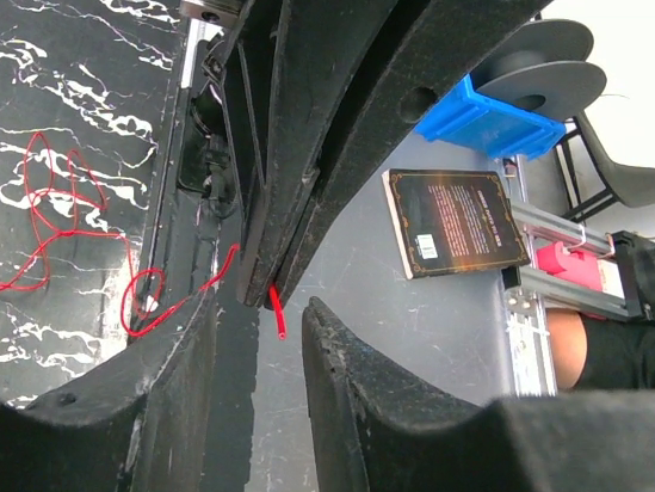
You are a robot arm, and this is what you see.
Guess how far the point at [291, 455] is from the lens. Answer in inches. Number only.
19.8

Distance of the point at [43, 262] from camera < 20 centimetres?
no

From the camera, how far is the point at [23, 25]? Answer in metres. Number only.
0.478

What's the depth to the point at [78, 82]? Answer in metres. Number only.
0.493

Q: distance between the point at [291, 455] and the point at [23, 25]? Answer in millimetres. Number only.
505

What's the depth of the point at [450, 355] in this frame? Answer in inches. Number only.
26.4

